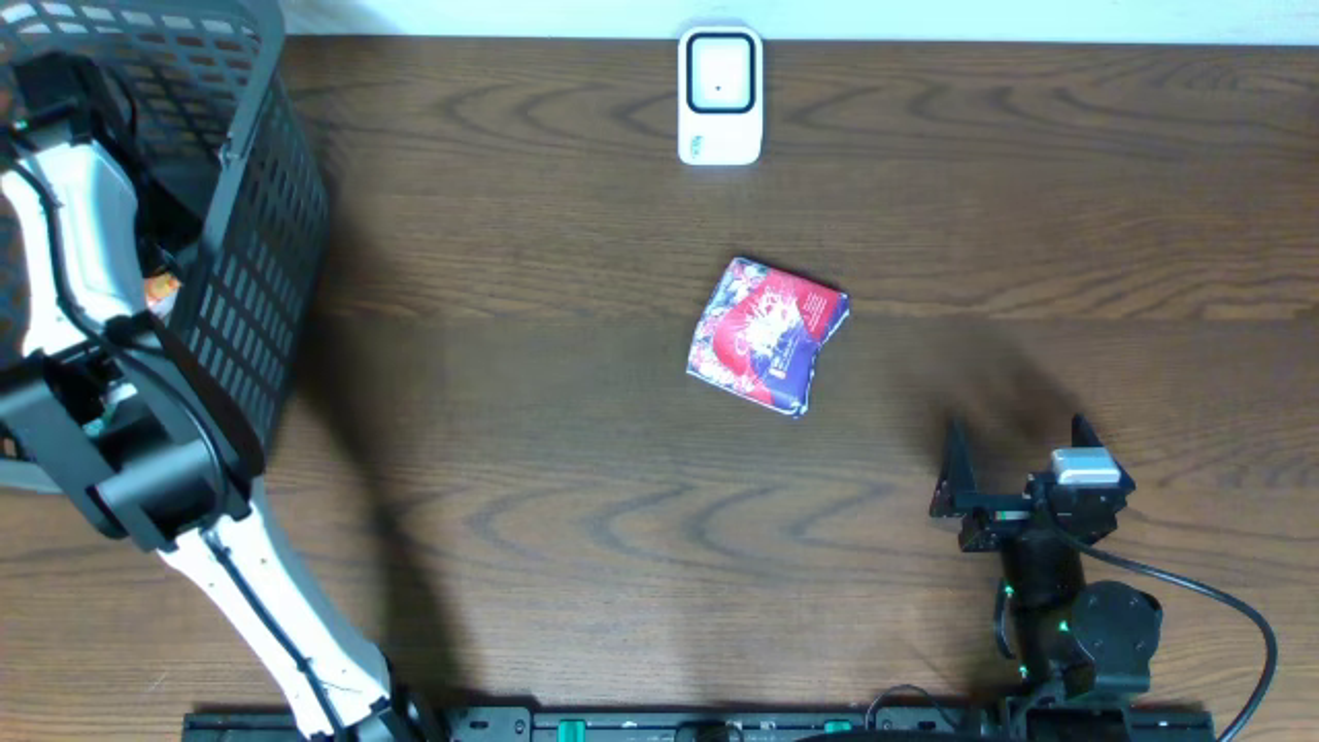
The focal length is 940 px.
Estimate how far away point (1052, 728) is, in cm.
63.8
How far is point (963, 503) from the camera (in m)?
0.704
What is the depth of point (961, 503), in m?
0.704
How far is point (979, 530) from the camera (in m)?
0.698
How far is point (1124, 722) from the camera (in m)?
0.644
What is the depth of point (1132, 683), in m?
0.580
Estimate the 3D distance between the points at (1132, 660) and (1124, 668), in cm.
0.8
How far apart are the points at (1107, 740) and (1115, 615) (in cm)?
10.0
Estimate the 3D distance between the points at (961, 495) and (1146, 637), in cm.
15.6
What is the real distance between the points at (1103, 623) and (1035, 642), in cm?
8.2
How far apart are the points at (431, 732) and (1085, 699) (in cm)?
47.1
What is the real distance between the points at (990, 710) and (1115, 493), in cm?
18.9
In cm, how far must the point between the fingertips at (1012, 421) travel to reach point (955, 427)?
5.3
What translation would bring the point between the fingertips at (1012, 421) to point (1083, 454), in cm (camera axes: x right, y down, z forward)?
5.4, 2.6, -0.6
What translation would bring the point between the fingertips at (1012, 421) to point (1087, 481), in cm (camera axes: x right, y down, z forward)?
5.7, 4.8, -0.7
